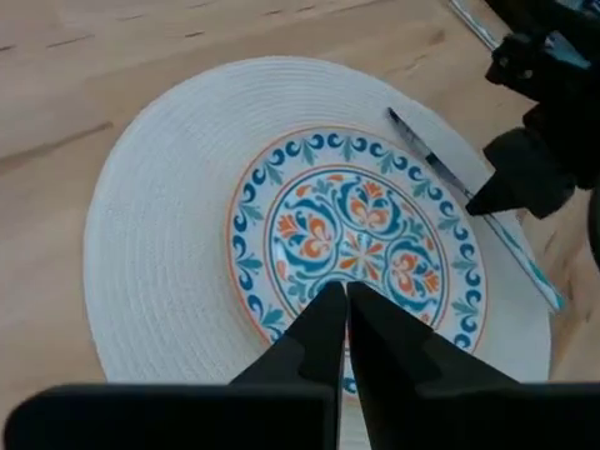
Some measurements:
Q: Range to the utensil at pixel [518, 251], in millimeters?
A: 367 millimeters.
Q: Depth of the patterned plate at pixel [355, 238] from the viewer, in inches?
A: 11.9 inches.
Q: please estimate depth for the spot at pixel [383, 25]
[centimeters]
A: 44.7 centimeters.
